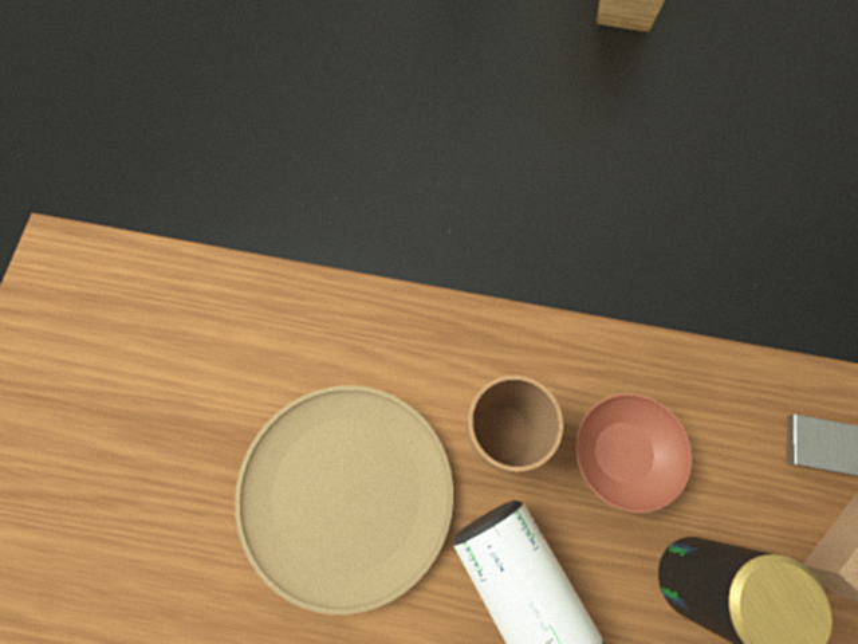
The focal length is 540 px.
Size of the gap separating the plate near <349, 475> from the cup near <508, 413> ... 1.0 in
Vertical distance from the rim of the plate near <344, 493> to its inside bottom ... 0.4 in
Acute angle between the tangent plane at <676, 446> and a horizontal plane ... 47 degrees
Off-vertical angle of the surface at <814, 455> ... 90 degrees
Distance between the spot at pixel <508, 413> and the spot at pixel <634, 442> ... 4.5 in
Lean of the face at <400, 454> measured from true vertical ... 90 degrees
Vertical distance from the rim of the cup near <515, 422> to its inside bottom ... 3.4 in
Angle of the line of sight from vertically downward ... 16 degrees
